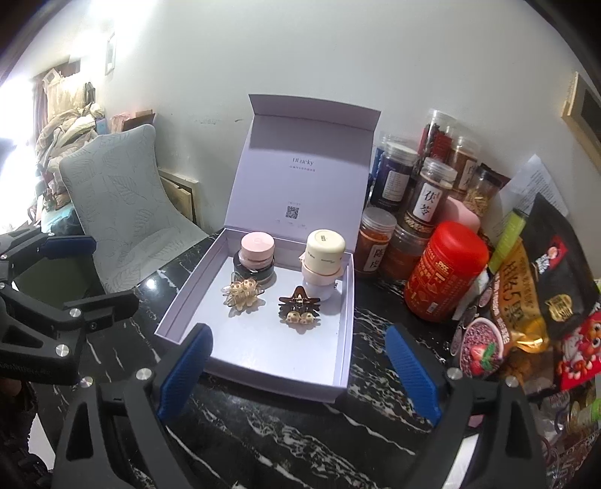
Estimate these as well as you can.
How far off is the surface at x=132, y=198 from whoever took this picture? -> Around 69.4 cm.
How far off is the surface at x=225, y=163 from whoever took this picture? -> Around 70.7 cm.
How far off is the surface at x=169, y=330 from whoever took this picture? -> Around 25.1 cm.
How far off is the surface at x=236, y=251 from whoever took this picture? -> Around 40.3 cm.
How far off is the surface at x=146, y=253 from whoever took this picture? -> Around 73.7 cm.
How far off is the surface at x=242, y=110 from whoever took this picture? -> Around 56.0 cm.
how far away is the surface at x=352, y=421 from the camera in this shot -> Around 22.3 cm.
